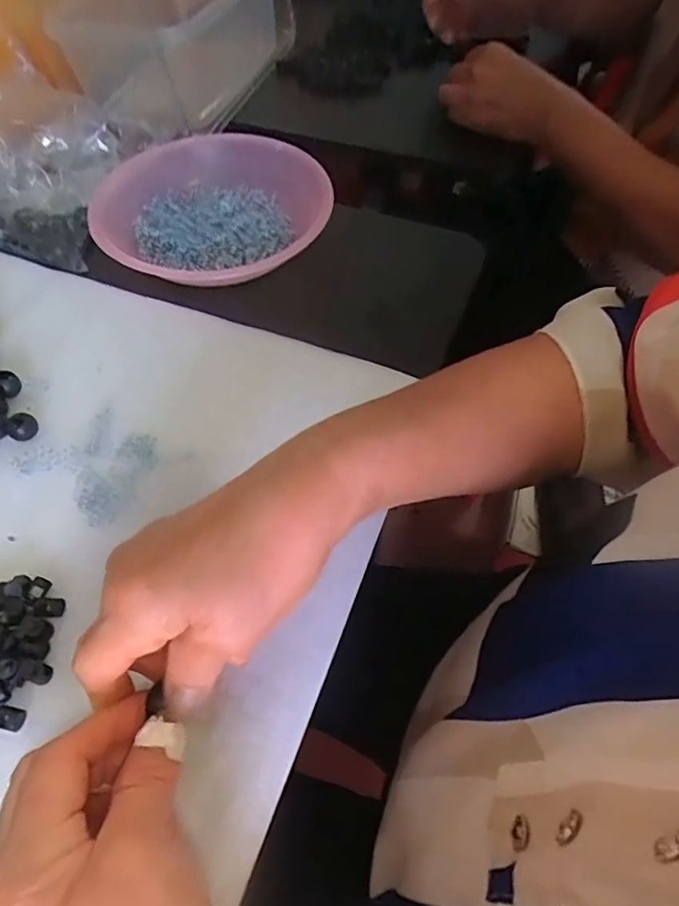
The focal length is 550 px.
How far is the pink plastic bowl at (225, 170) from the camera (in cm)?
46.4
